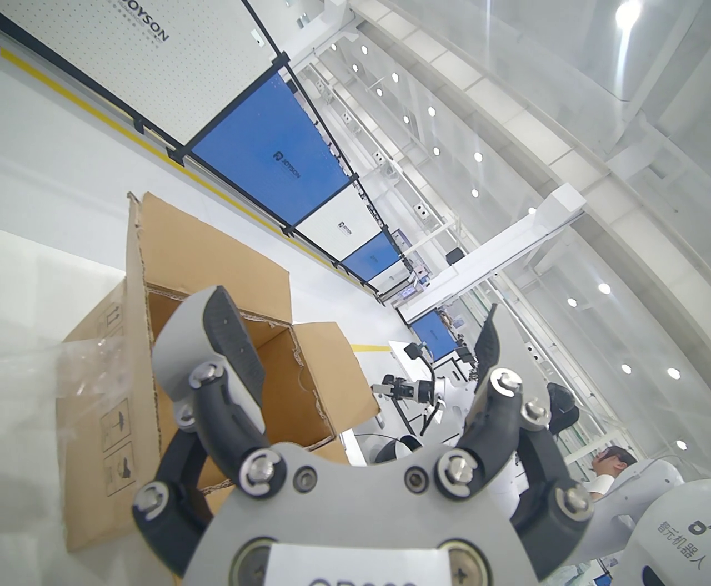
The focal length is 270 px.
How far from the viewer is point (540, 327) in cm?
885.4

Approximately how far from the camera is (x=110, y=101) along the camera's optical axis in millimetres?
1562

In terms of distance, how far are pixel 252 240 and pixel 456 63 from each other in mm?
9712

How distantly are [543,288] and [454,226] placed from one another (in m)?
3.767

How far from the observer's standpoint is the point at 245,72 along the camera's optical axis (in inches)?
71.29

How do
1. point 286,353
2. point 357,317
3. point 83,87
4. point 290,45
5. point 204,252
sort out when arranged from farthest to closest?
point 290,45
point 357,317
point 83,87
point 286,353
point 204,252

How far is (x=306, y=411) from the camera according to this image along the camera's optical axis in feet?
1.568

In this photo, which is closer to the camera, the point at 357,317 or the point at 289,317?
the point at 289,317

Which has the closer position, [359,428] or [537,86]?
[359,428]

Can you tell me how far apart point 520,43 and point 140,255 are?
404.84 inches

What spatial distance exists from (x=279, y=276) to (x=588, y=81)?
934.5 centimetres

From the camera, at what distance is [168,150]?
2001 mm

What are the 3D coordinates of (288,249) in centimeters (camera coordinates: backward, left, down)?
(-320.4, 88.5, -52.5)

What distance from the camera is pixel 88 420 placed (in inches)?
9.51

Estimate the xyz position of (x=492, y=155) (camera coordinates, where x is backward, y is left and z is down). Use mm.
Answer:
(-8210, -4106, -4365)

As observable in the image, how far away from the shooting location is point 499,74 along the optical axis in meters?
7.615

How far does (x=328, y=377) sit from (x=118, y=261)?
3.974 ft

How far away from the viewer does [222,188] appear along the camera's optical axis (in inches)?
98.02

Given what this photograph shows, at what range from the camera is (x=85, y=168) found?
1.218 metres

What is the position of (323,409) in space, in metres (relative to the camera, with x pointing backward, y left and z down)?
(-0.466, 0.068, 0.207)

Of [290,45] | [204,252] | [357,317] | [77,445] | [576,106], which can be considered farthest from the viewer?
[290,45]

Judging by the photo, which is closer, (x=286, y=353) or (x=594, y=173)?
(x=286, y=353)

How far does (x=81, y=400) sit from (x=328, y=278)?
3.768 metres
